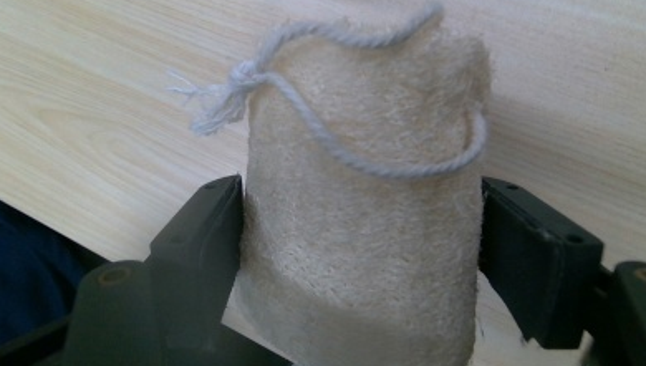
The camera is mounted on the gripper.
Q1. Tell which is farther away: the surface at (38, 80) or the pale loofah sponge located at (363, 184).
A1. The surface at (38, 80) is the farther one.

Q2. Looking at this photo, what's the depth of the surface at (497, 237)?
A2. Looks like 3.4 in.

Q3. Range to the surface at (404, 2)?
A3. I'd estimate 5.3 in.

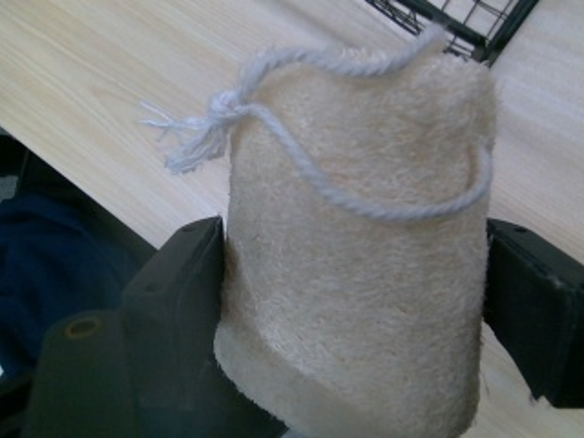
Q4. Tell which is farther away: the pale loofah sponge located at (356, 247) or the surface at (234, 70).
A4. The surface at (234, 70) is the farther one.

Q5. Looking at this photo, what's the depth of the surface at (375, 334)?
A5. Looks like 2.9 in.

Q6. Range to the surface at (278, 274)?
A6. I'd estimate 3.1 in.

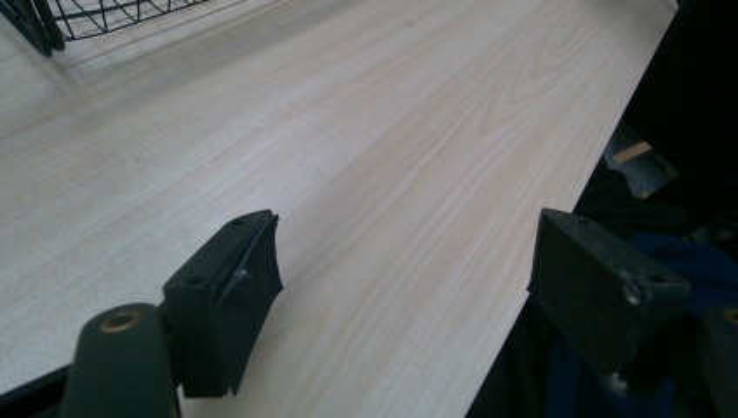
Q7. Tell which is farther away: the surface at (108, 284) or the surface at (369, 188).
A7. The surface at (369, 188) is the farther one.

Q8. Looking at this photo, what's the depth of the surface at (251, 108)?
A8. Looks like 6.6 in.

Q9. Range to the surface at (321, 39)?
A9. I'd estimate 7.9 in.

